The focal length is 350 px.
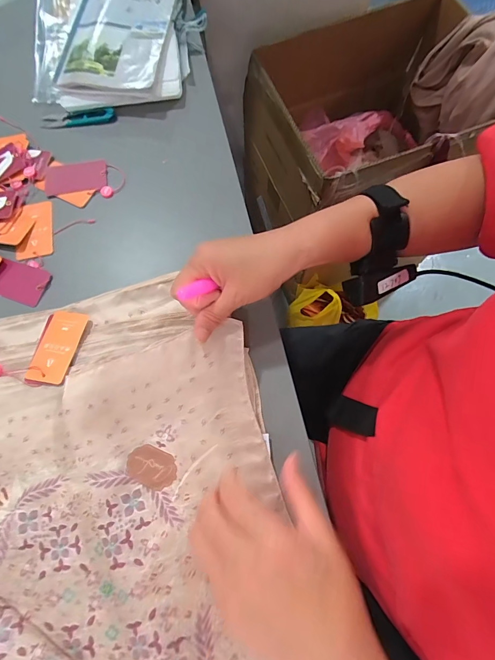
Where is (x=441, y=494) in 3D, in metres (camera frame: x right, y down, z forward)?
(0.125, 0.107, 0.237)

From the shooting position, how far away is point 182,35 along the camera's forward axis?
0.501 meters

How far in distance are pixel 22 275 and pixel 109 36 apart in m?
0.365

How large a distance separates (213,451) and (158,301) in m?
0.173

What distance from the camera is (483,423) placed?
219mm

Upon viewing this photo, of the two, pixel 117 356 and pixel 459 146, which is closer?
pixel 117 356

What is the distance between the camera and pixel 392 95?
97.4cm

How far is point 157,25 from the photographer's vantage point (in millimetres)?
484

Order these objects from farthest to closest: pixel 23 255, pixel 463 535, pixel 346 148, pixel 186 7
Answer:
pixel 346 148 → pixel 186 7 → pixel 23 255 → pixel 463 535

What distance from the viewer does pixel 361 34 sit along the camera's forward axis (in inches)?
29.27

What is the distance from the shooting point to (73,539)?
12.71 inches

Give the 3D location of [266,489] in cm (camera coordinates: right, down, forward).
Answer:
(1.7, 14.8, 33.2)

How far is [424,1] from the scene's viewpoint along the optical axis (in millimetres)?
701

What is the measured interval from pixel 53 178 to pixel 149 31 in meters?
0.253

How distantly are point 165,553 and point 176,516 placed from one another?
0.093ft

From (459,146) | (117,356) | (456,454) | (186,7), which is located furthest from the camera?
(459,146)

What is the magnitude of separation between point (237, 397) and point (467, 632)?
8.53 inches

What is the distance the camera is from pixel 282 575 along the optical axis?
22.6cm

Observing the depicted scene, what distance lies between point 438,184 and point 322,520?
11.84 inches

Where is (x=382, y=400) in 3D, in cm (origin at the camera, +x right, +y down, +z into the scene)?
(12.8, 6.7, 34.2)

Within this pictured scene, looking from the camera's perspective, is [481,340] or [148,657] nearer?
[481,340]

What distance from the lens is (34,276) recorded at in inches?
15.81

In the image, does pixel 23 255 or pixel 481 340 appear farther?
pixel 23 255
